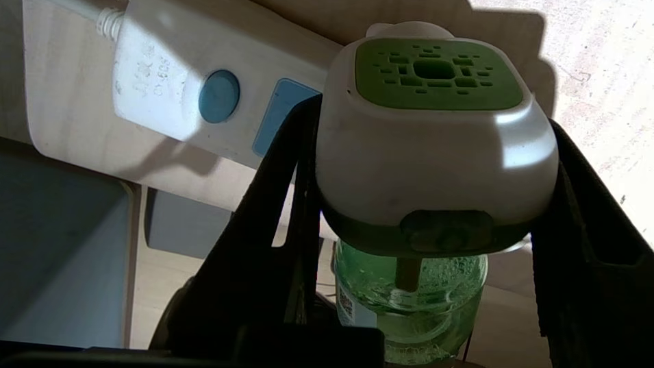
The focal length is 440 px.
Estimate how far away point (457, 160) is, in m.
0.089
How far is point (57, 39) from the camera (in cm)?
18.9
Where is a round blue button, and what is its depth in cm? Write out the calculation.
Position in the image: (220, 90)
Opposite edges: (219, 70), (219, 122)
Span in the image = 122 - 70 = 52 px
Physical span ≈ 2.0 cm
Depth = focal length * physical span / span in the image = 440 * 2.0 / 52 = 16.9 cm
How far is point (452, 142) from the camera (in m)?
0.089
